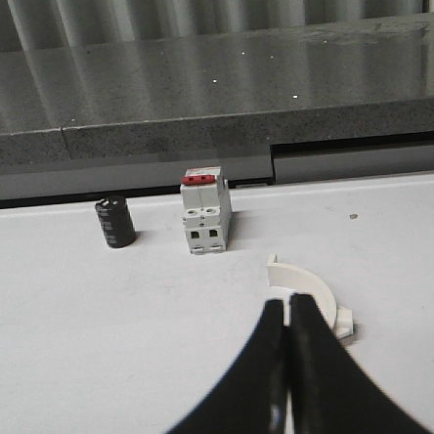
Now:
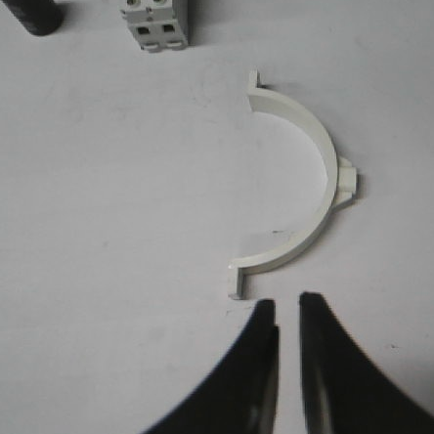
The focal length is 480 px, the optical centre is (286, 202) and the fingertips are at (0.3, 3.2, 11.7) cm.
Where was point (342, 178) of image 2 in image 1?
[340, 316]
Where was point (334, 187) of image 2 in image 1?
[333, 322]
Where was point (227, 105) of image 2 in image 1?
[250, 282]
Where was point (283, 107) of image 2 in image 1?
[294, 273]
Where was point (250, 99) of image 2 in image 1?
[269, 271]
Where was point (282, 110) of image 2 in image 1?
[293, 279]
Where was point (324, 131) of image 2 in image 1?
[325, 287]
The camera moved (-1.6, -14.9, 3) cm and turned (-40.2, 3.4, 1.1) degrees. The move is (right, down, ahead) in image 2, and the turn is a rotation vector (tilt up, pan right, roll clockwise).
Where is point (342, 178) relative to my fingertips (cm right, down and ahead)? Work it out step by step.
Match in image 1: (340, 316)
Lens distortion: small
With the camera's turn undone = (340, 316) rotated by (40.2, -3.4, -1.1) degrees = (312, -42)
Parallax in y = -42 - 178 = -220 px
Pixels from centre = -42 - 202 = -244 px
Depth = (focal length × move down - pixels from centre × move ahead) / parallax = (480 × (-14.9) - (-244) × 3) / (-220) = (-7152 - (-732)) / (-220) = -6420 / (-220) = 29.2 cm
Right of the camera = (x - centre x) × depth / focal length = (342 - 286) × 29.2 / 480 = 3.4 cm
Down from the camera = (y - centre y) × depth / focal length = (178 - 202) × 29.2 / 480 = -1.5 cm
From the fingertips = (right, down, depth) - fingertips = (3.4, -1.5, 29.2) - (0.3, 3.2, 11.7) = (3.1, -4.7, 17.5) cm
Between the fingers? no
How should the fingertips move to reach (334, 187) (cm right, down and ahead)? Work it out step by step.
Match in image 1: (333, 322)
Lens distortion: small
With the camera's turn undone = (333, 322) rotated by (40.2, -3.4, -1.1) degrees = (305, -34)
Parallax in y = -34 - 187 = -221 px
Pixels from centre = -34 - 202 = -236 px
Depth = (focal length × move down - pixels from centre × move ahead) / parallax = (480 × (-14.9) - (-236) × 3) / (-221) = (-7152 - (-708)) / (-221) = -6444 / (-221) = 29.2 cm
Right of the camera = (x - centre x) × depth / focal length = (334 - 286) × 29.2 / 480 = 2.9 cm
Down from the camera = (y - centre y) × depth / focal length = (187 - 202) × 29.2 / 480 = -0.9 cm
From the fingertips = (right, down, depth) - fingertips = (2.9, -0.9, 29.2) - (0.3, 3.2, 11.7) = (2.6, -4.1, 17.5) cm
Between the fingers? no
